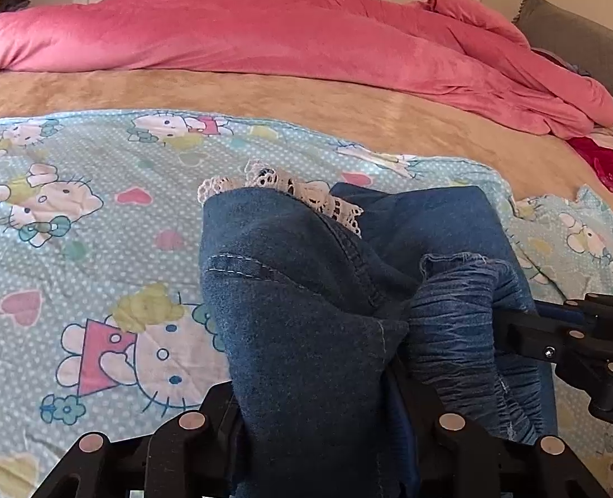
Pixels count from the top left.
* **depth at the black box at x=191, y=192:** Not in frame.
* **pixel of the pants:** x=322, y=341
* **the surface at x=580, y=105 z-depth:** 30.4 inches.
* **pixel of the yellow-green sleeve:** No yellow-green sleeve visible.
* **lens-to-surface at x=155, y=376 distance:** 6.7 inches.
